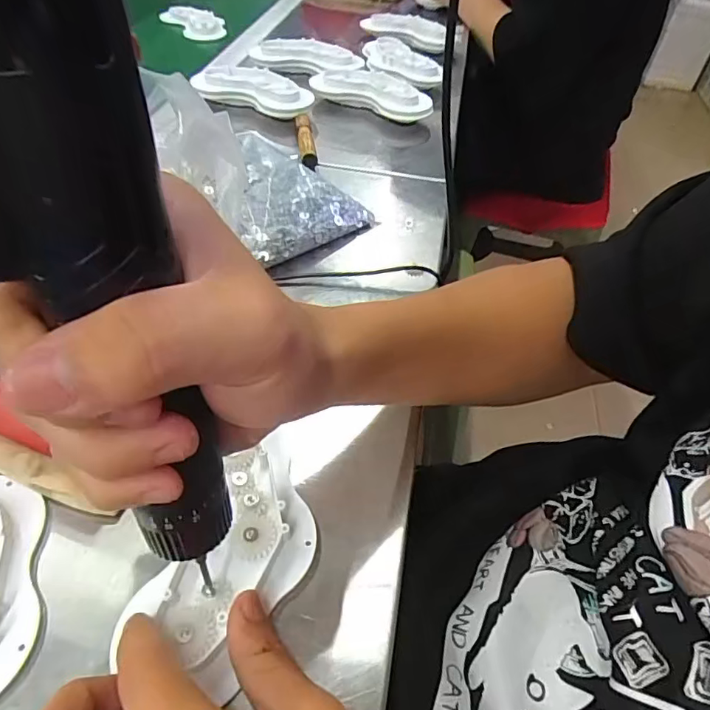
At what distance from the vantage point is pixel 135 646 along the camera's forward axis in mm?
193

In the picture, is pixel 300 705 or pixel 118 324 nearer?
pixel 118 324

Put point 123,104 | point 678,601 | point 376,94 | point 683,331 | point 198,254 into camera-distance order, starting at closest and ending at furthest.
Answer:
point 123,104
point 198,254
point 678,601
point 683,331
point 376,94

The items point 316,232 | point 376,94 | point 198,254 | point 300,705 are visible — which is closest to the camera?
point 198,254

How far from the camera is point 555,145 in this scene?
94.6 cm

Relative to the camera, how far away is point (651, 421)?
1.052 feet

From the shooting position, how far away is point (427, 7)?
3.073 ft

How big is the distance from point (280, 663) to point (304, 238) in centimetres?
29.9

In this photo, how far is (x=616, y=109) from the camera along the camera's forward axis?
0.932 metres

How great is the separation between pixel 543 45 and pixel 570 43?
0.048 meters

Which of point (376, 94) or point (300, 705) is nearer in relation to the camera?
point (300, 705)

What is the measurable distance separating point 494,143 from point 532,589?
2.721 ft

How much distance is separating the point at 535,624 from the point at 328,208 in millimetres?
329

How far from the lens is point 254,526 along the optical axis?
258 millimetres

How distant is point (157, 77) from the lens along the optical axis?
14.03 inches

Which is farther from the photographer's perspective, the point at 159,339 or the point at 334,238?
the point at 334,238

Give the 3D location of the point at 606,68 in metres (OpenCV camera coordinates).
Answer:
(0.428, -0.489, 0.879)

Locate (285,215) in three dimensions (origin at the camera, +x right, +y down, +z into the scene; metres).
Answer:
(-0.056, -0.113, 0.415)

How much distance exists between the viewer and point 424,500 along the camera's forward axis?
388 mm

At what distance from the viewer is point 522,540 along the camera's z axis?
299 millimetres

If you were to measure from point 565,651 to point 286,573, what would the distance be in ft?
0.477

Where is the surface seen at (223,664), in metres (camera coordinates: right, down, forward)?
(-0.056, 0.131, 0.219)

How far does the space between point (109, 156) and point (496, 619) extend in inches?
10.60
